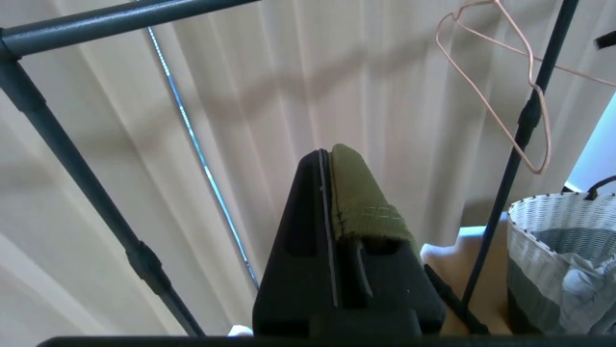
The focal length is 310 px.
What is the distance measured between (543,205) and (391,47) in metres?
0.633

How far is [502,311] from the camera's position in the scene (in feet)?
3.433

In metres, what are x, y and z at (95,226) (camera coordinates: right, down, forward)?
(-0.451, 0.120, 0.685)

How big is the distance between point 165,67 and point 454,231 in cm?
112.3

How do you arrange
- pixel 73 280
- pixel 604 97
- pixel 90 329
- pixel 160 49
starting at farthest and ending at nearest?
pixel 604 97 → pixel 90 329 → pixel 73 280 → pixel 160 49

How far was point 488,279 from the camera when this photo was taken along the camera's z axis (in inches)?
45.01

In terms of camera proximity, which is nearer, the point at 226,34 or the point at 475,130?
the point at 226,34

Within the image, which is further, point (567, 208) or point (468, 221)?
point (468, 221)

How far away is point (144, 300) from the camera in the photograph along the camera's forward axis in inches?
35.21

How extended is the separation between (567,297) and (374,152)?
53.3 centimetres

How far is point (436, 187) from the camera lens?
1.019 m

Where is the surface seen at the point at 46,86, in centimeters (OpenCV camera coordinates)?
(-40.1, -13.3, 49.4)

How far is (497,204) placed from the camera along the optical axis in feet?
2.438

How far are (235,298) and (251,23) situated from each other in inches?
31.84

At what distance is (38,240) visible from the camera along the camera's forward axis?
629 millimetres

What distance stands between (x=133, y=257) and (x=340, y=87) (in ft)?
1.690

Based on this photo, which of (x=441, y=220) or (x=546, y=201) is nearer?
(x=546, y=201)

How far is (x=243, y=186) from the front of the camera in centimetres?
75.3

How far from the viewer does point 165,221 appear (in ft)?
2.499

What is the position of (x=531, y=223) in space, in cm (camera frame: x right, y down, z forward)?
(67.2, 15.2, 90.8)

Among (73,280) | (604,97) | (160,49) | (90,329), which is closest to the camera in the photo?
(160,49)

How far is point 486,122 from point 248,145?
703 millimetres

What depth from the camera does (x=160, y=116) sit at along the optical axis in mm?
573
